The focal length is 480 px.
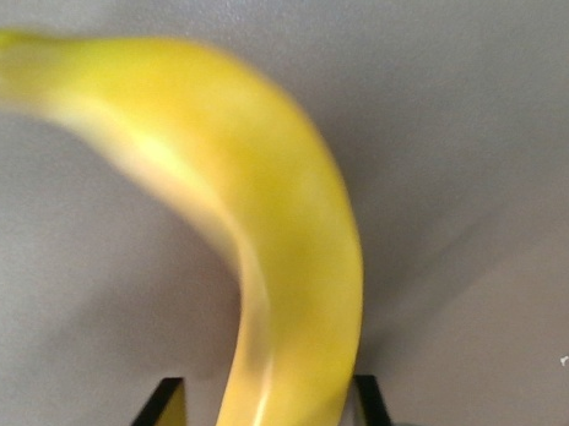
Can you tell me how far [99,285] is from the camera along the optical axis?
165 mm

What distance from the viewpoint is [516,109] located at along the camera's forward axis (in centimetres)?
16.4

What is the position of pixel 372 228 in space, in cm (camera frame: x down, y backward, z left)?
(0.6, -17.0, -3.2)

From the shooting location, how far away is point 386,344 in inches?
7.32

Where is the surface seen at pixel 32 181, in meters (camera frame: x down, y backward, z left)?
(-0.010, -0.152, 0.079)

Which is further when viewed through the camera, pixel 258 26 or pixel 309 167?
pixel 258 26

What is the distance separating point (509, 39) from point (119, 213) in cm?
14.2

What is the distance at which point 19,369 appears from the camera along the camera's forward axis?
170 mm

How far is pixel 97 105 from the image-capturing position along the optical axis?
120 millimetres

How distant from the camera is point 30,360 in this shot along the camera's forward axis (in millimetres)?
170

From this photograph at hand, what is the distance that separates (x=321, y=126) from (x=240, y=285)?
6.3cm

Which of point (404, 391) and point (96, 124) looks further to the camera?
point (404, 391)

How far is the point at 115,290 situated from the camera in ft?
0.544

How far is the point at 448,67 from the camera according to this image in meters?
0.157

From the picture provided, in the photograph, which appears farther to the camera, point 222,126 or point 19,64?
point 19,64

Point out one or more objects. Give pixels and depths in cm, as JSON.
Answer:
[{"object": "banana", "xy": [274, 288], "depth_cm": 12.3}]

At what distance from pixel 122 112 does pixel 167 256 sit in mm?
63

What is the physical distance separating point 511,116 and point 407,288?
0.072 m
